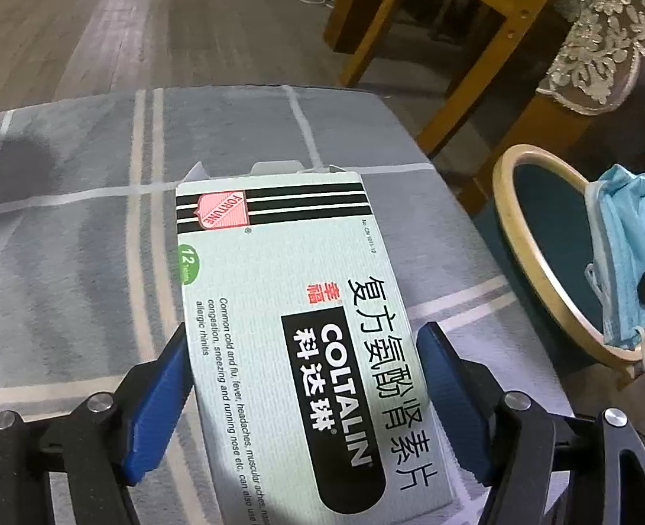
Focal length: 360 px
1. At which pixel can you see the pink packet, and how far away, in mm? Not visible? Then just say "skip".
skip
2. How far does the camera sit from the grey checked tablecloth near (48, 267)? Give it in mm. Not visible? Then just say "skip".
157 millimetres
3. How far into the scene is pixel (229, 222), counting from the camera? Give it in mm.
118 millimetres
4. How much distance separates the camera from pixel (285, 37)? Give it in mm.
868 millimetres
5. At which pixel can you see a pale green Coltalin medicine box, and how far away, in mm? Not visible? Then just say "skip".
(308, 355), 105 millimetres
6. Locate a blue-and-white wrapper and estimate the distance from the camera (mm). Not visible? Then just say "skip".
skip
